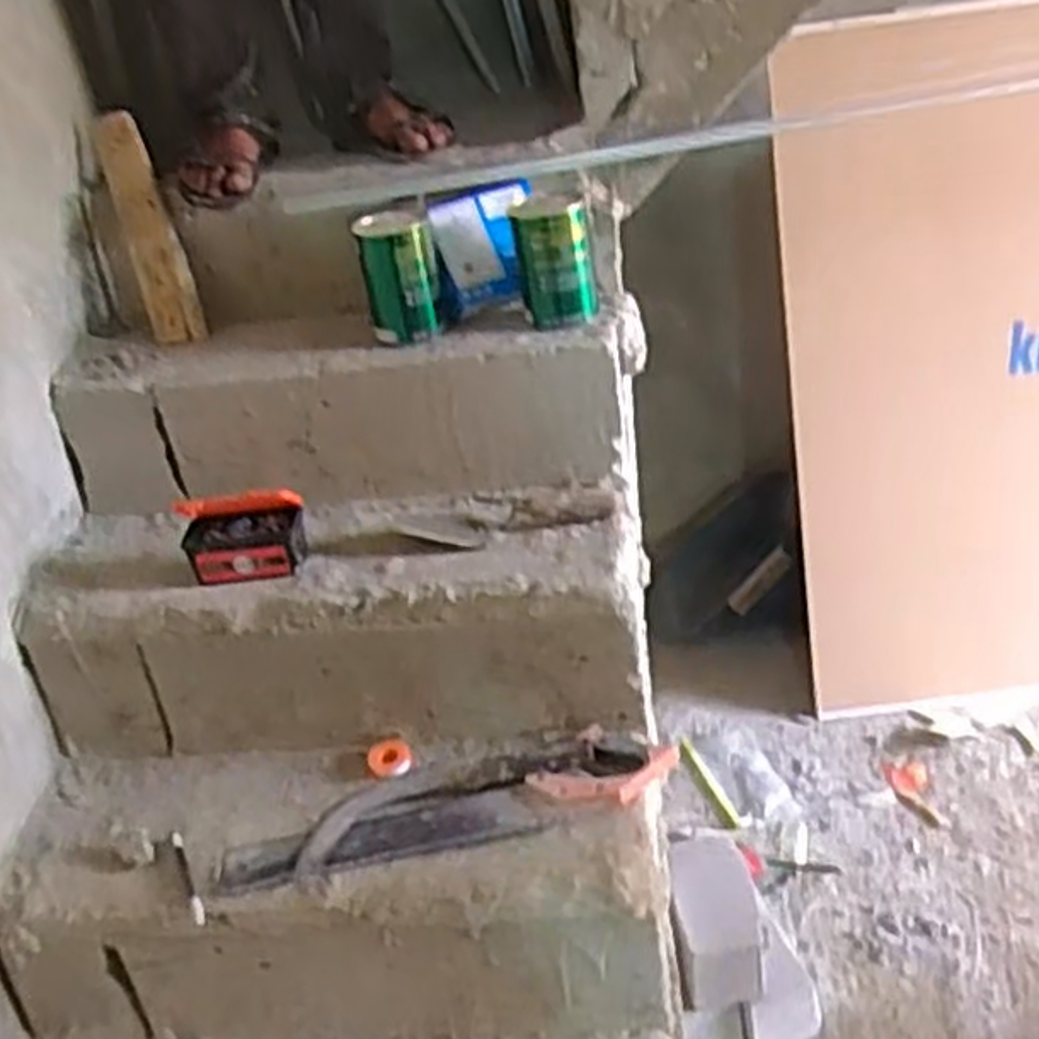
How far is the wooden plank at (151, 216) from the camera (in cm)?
161.1
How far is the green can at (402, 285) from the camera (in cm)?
147.5
